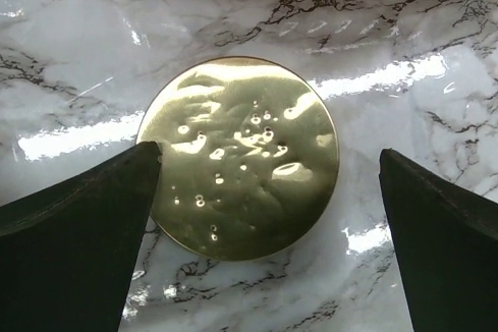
the round dimpled gold metal lid at column 243, row 131 forward offset from the fingertips along the gripper's pointing direction (inches): 0.6
lateral gap from the jaws to the round dimpled gold metal lid at column 243, row 131 (inches): 0.4 left
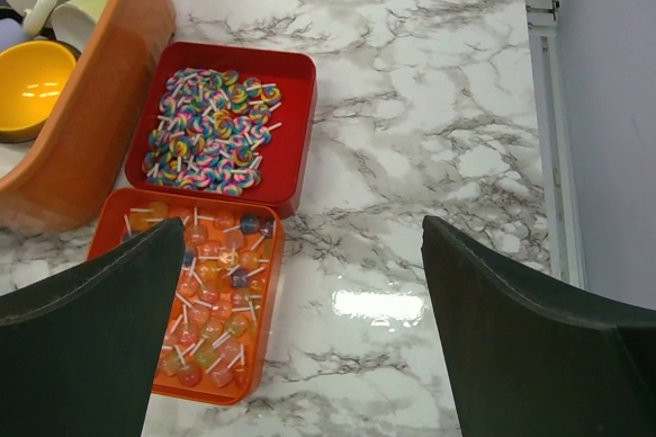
the orange bin at column 57, row 189 forward offset from the fingertips along the gripper's pointing direction (inches): 6.6
lateral gap from the jaws to the orange bin at column 57, row 189 (inches): 9.3 left
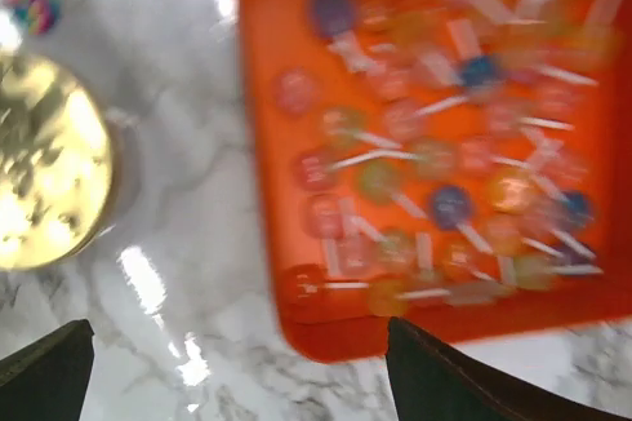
the gold lid at column 4, row 164 forward offset from the fingertips along the gripper's pointing direction (inches): 2.8
lateral gap from the jaws to the gold lid at column 4, row 164 (inches): 3.5 left
